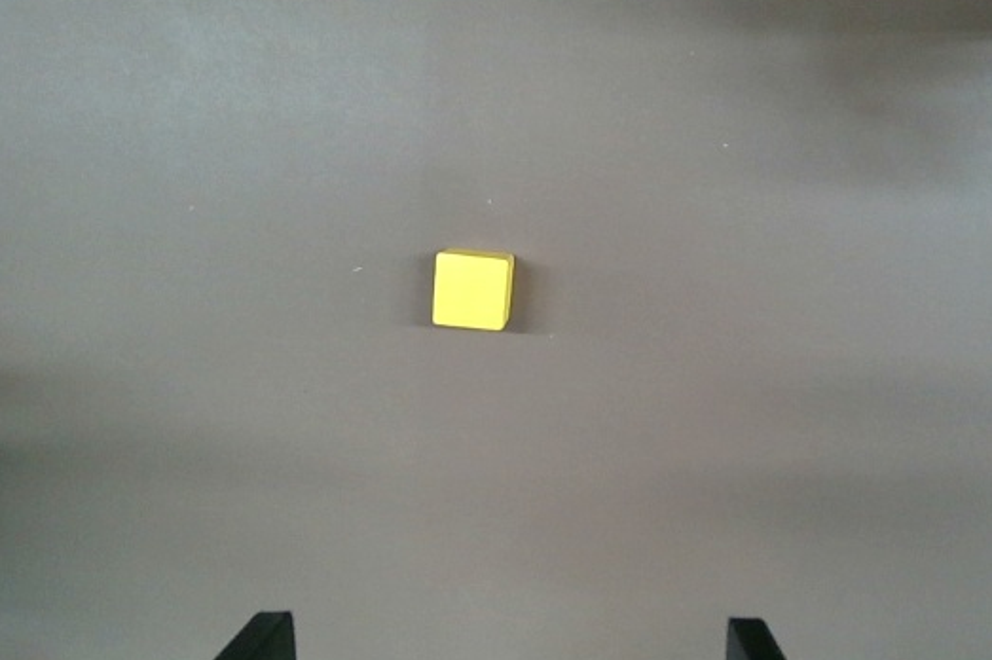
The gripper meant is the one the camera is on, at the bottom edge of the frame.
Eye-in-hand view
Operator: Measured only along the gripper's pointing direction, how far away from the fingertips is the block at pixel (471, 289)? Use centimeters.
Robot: ~35.0 centimeters.
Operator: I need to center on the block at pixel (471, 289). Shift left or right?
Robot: Left.
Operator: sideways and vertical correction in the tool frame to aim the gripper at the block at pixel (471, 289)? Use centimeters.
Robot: Left by 5.1 centimeters, up by 7.4 centimeters.
